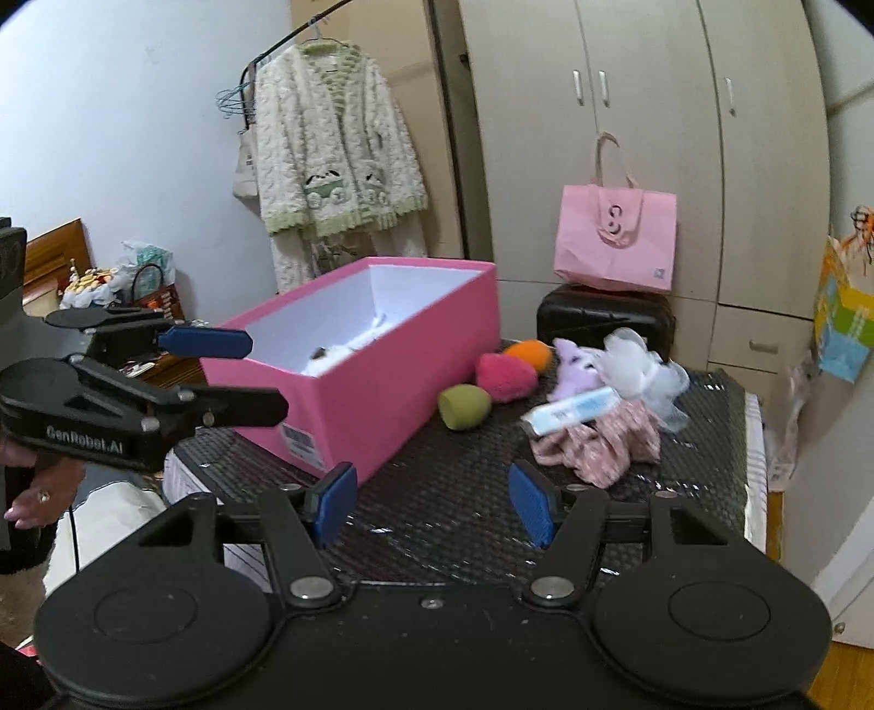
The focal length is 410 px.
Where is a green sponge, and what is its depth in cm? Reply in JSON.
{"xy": [462, 405], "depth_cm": 36.1}
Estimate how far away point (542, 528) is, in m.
0.096
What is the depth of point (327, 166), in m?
1.031
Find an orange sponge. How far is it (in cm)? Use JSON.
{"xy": [535, 353], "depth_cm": 42.0}
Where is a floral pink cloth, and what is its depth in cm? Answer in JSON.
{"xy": [599, 454], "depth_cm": 28.2}
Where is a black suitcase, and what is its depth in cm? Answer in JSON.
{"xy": [580, 314], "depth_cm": 95.2}
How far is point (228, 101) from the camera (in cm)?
109.1
